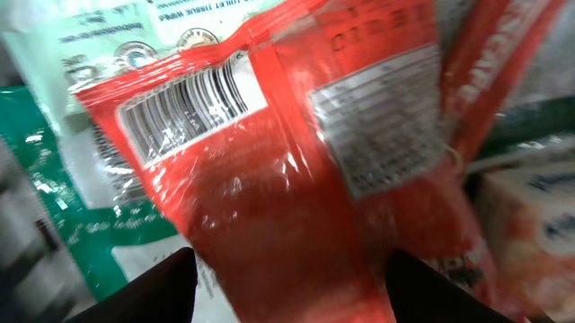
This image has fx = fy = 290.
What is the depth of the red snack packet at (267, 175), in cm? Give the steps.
True size ≈ 9.1 cm
Edges: (153, 200), (442, 138)
Apparent size = √((442 - 153)² + (200 - 138)²) = 296 px
Distance from the camera = focal length × true size / apparent size = 290 × 9.1 / 296 = 8.9 cm
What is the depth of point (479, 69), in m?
0.111
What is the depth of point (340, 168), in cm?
8.7
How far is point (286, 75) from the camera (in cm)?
8.0
